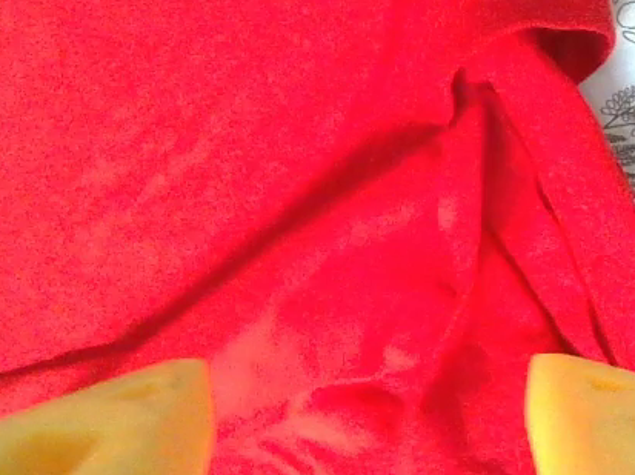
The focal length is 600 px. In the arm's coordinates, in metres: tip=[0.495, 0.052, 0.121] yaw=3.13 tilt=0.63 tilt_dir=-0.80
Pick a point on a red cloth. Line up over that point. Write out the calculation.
Red cloth: pixel (226, 57)
Where the gripper would land: (523, 265)
Offset right in the image ~ -0.110 m
Offset up in the image ~ 0.074 m
Image right, in the arm's axes = (cos(yaw), sin(yaw)) = (cos(3.13), sin(3.13)) = (-1.000, 0.012)
Image up, in the arm's axes = (-sin(yaw), cos(yaw)) = (-0.012, -1.000)
Move = offset right * image right + offset up * image up = -0.110 * (-1.000, 0.012) + 0.074 * (-0.012, -1.000) = (0.109, -0.075) m
Goal = tip + move = (0.495, 0.052) + (0.109, -0.075) = (0.604, -0.023) m
Distance to move = sqrt(0.109**2 + (-0.075)**2) = 0.132 m
Lined up before the move (within 0.02 m)? 0.132 >= 0.02, so no
